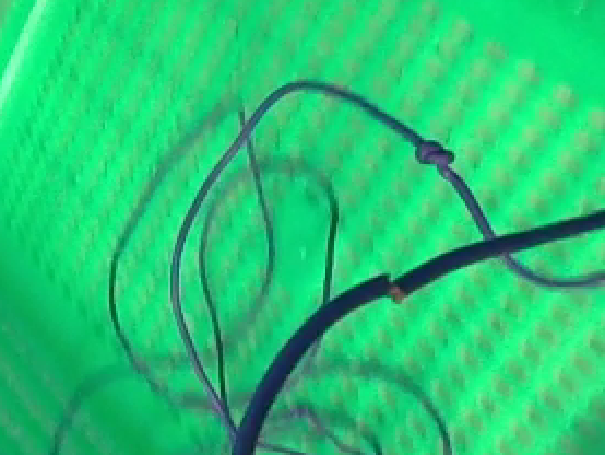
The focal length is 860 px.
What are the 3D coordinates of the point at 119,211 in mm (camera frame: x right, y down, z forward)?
(-70, -6, 322)

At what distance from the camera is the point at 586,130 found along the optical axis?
22.9 cm

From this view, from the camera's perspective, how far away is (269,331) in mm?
286

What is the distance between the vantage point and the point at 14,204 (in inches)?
13.91

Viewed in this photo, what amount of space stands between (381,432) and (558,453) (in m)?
0.053

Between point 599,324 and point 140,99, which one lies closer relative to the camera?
point 599,324

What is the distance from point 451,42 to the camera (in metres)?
0.249

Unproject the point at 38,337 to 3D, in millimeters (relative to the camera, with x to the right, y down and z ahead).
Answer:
(-106, 44, 333)

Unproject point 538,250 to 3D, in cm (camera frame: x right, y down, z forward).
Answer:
(6.3, 0.6, 23.8)

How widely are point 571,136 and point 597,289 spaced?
4.1 centimetres

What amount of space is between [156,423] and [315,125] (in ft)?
0.411

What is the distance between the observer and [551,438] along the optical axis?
23.8 cm

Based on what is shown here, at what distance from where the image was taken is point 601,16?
20.8 cm

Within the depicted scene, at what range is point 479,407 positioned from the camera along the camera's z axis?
0.815 ft

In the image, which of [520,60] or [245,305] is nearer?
[520,60]

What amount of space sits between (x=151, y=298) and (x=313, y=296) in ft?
0.231

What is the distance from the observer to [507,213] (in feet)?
0.793

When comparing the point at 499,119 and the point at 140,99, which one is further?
the point at 140,99

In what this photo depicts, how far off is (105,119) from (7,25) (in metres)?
0.058

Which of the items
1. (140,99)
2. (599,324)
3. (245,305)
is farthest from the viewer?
(140,99)

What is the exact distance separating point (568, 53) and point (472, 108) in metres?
0.030

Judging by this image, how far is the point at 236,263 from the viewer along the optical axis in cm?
29.3

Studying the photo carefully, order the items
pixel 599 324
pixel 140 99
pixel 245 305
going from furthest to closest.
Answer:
pixel 140 99
pixel 245 305
pixel 599 324
